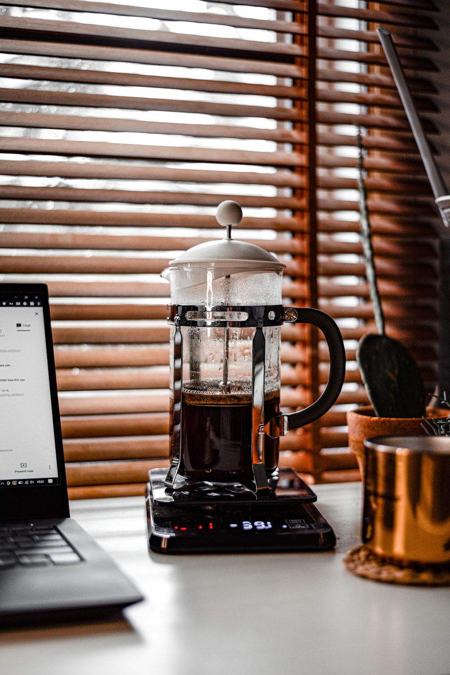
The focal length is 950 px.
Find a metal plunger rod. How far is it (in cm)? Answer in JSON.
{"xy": [227, 220], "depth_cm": 85.0}
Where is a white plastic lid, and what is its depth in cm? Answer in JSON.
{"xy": [227, 249], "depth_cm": 82.8}
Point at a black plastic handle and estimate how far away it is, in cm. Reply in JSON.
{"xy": [333, 367], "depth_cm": 86.2}
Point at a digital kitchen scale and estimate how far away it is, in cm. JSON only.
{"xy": [235, 517], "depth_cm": 81.4}
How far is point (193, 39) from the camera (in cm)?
99.2
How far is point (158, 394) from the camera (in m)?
1.018
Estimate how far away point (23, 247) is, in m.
0.953
